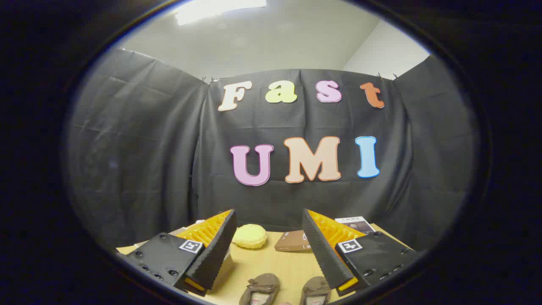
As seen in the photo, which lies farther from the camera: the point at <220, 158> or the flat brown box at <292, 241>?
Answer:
point at <220, 158>
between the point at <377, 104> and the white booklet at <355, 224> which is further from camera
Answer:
point at <377, 104>
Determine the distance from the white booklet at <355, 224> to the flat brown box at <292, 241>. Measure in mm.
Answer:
321
